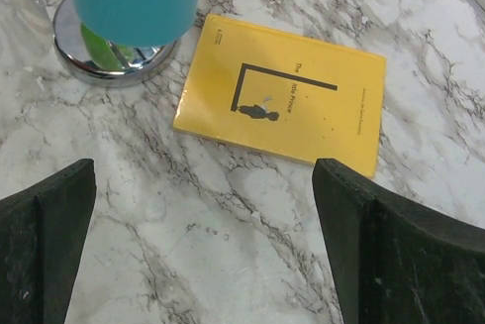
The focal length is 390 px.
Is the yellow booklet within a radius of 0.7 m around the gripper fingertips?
yes
